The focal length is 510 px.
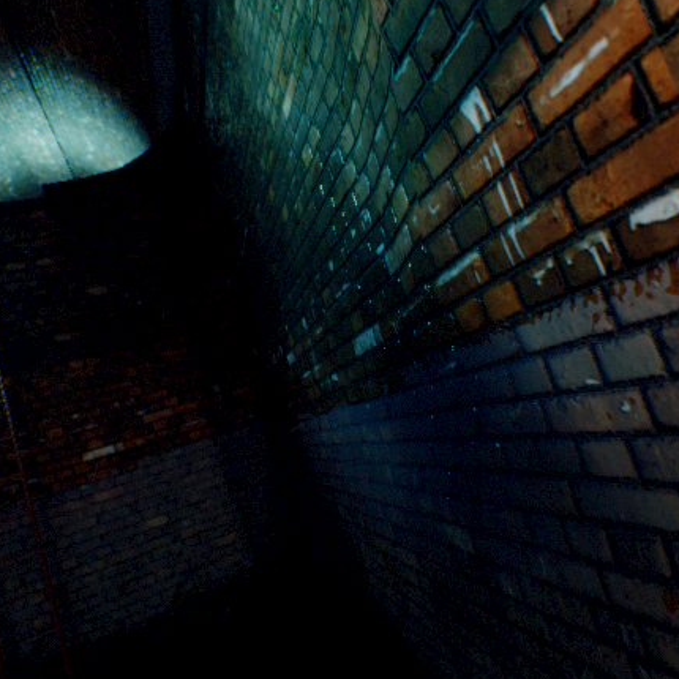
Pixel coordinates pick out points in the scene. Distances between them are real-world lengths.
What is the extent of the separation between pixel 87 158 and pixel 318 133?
41.9 ft

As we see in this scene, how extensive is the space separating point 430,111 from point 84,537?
15.6 ft

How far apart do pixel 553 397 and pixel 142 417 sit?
448 cm

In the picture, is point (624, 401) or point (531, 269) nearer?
point (624, 401)

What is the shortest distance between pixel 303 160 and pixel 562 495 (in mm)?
1728

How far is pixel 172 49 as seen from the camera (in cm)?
507

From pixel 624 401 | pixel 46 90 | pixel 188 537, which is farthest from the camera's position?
pixel 46 90

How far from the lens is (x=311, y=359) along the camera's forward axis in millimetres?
2945

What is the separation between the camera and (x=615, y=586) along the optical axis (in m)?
1.04

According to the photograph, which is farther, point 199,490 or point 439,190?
point 199,490

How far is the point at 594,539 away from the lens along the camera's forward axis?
106 centimetres

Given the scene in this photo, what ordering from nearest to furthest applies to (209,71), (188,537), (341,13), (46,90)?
(341,13), (209,71), (188,537), (46,90)

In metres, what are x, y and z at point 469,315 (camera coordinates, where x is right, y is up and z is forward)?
(0.34, 0.06, 1.28)

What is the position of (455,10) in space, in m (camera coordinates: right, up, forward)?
(0.23, 0.63, 0.97)

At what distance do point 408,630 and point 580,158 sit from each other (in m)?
2.42

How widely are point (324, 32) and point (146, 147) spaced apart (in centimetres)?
1006

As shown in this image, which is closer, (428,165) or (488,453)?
(428,165)

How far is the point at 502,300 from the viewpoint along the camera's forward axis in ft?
3.72

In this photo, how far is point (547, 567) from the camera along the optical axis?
4.12 feet

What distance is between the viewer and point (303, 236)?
251 centimetres

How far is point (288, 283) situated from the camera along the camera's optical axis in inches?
119

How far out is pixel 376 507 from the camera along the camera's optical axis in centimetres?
247

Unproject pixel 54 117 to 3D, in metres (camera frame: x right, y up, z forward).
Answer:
(-6.03, 4.71, 11.14)
